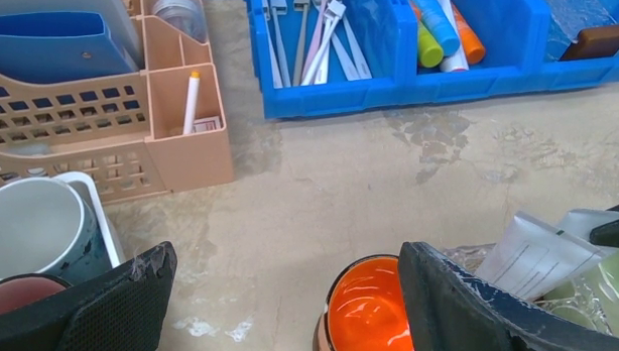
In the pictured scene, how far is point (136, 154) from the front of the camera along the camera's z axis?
0.380m

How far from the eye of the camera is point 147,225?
0.424 meters

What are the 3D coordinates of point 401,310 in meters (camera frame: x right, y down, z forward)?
(0.075, 0.110, 0.351)

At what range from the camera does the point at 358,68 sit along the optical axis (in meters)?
0.537

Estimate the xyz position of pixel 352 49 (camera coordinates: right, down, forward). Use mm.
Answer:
(55, -160, 553)

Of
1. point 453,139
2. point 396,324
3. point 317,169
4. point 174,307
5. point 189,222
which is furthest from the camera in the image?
point 453,139

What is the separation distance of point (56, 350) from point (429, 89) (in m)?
0.452

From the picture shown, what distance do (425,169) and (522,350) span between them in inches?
16.39

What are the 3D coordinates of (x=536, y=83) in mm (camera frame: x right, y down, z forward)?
(268, -109, 502)

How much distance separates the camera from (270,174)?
46.2 centimetres

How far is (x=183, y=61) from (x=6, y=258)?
24.6cm

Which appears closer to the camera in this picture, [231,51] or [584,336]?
[584,336]

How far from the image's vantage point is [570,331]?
76 millimetres

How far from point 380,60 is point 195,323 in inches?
13.34

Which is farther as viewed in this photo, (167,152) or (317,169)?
(317,169)

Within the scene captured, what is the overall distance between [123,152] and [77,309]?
0.309 metres

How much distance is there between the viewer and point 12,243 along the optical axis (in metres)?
0.329

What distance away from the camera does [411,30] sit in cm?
43.9

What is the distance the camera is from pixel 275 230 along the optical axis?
428 mm

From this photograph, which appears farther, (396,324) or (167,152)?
(167,152)

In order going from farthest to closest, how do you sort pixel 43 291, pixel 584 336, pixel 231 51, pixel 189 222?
pixel 231 51 > pixel 189 222 > pixel 43 291 > pixel 584 336

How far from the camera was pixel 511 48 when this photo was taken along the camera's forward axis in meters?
0.496
